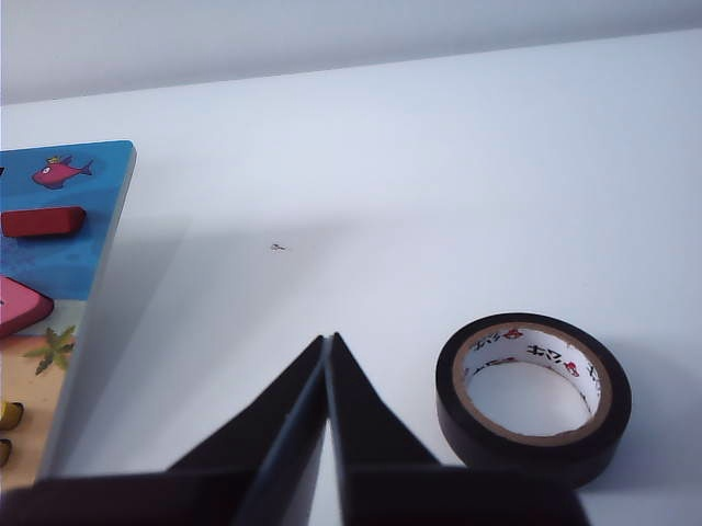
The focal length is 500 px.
(1) How much distance separates the camera from the spot at (587, 244)?
Solution: 24.9 cm
(2) I'd like the distance from the camera to the spot at (20, 382).
Solution: 18.7 cm
(3) How much distance separates the camera from the spot at (618, 170)?
Solution: 29.9 cm
(4) Now find how far the spot at (138, 278) is from the spot at (20, 382).
Solution: 8.9 cm
(5) Estimate depth: the spot at (657, 147).
Solution: 31.5 cm
